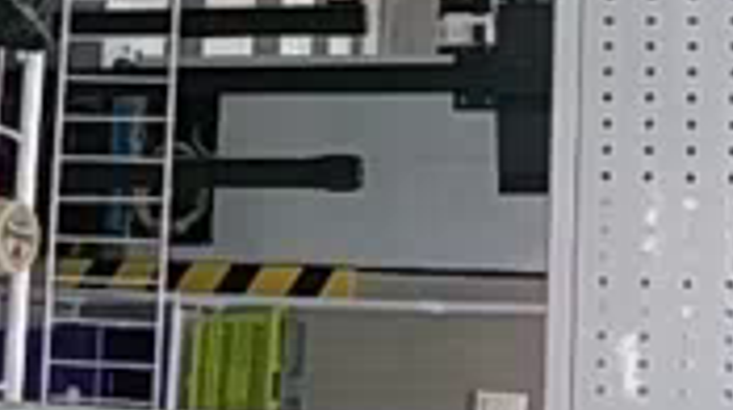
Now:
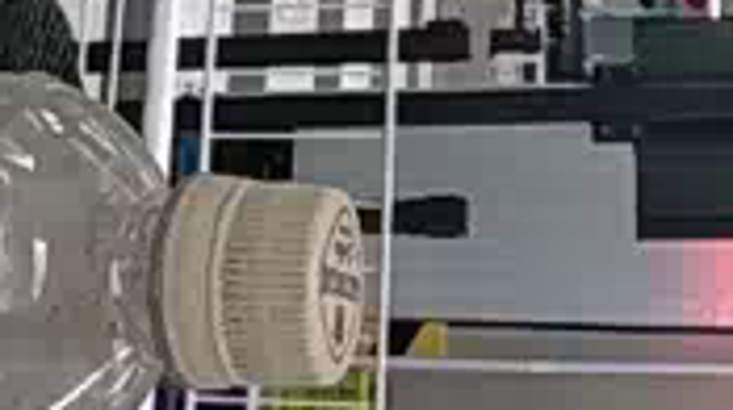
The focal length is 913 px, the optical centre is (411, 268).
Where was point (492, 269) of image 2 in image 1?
[388, 220]
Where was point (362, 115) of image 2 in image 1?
[274, 83]
